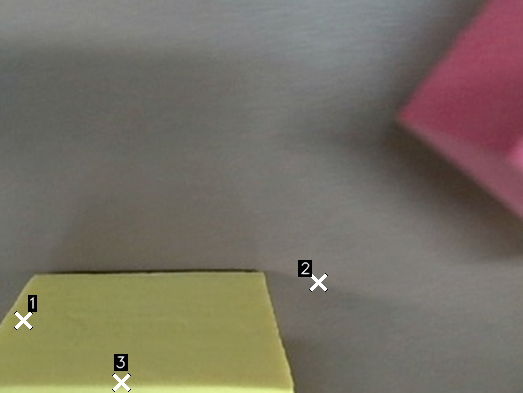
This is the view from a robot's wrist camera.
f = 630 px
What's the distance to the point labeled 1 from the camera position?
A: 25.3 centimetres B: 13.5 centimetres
B
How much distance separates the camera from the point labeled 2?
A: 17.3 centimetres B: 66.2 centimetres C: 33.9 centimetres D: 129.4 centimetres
A
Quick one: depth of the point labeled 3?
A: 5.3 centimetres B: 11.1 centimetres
B
